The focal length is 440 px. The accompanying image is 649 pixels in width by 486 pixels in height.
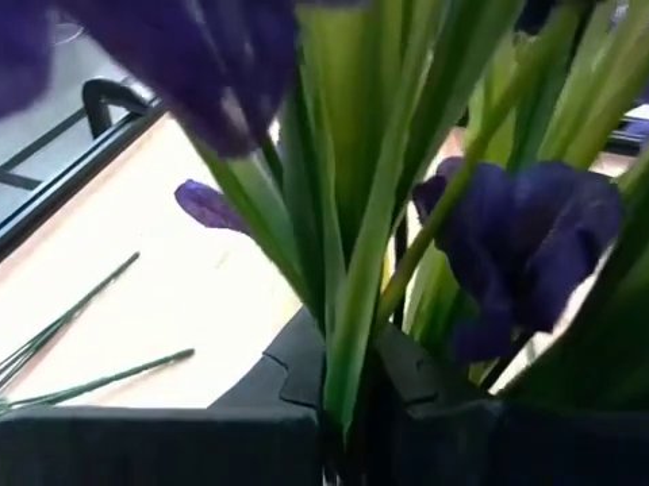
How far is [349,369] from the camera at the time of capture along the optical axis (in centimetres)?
7.4

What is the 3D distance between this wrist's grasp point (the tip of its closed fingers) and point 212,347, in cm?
20.1

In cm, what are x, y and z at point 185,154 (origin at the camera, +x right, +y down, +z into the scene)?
(-14.0, -8.9, 43.4)

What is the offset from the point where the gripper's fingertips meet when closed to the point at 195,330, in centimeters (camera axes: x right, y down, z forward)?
(-9.2, 4.0, 18.7)

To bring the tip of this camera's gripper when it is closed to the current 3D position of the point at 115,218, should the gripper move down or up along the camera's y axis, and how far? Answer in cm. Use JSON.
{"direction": "up", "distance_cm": 4.1}

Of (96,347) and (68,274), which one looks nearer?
(96,347)

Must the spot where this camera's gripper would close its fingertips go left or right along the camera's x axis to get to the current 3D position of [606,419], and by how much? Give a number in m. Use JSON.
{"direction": "right", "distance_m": 0.020}

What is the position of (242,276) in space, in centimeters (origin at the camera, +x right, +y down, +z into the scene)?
(-6.3, 2.6, 33.4)

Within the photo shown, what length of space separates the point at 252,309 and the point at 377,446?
0.816 feet

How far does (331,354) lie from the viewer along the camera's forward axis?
75 millimetres

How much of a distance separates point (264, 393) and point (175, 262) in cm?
29.6

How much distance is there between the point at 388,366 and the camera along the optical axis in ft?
0.23

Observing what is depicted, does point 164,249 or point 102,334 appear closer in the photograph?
point 102,334

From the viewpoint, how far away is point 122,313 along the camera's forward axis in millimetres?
300

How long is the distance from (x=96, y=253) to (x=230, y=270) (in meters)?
0.11

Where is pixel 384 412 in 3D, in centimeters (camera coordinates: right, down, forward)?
(0.9, 2.6, 6.8)

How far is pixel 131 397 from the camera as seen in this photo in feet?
0.85

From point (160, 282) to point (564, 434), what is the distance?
1.051 ft

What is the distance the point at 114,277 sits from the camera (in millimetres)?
321

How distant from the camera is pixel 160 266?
333 mm

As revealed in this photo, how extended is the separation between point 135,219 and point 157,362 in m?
0.14

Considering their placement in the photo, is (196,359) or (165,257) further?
(165,257)

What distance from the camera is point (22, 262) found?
1.054 feet

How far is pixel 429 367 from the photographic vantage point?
0.233ft

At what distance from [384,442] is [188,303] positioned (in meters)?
0.27

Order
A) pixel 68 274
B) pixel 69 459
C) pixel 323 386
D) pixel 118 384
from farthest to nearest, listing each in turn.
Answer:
pixel 68 274 → pixel 118 384 → pixel 323 386 → pixel 69 459

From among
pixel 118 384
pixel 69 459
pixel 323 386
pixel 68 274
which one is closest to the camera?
pixel 69 459
